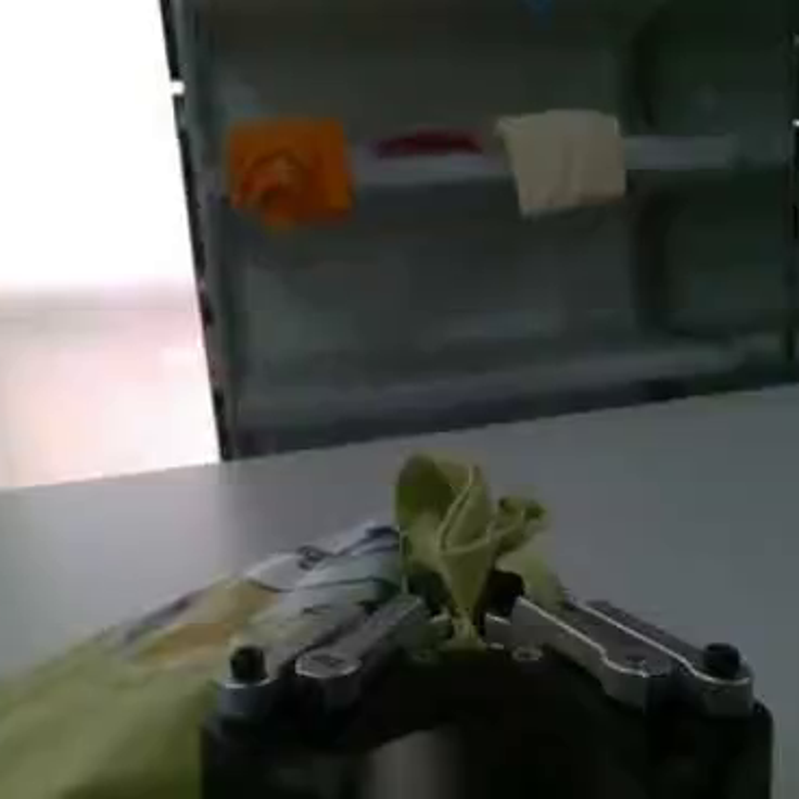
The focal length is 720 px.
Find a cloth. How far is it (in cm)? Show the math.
Pixel: (563, 146)
Edges: (555, 112), (574, 207)
Apparent size = sqrt((574 - 555)**2 + (207 - 112)**2) = 97 px
Physical size ~ 15.5 cm
Depth = focal length * physical size / apparent size = 720 * 15.5 / 97 = 115.1 cm
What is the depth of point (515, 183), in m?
1.16
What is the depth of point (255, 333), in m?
1.47
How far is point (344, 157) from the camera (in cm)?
109.3
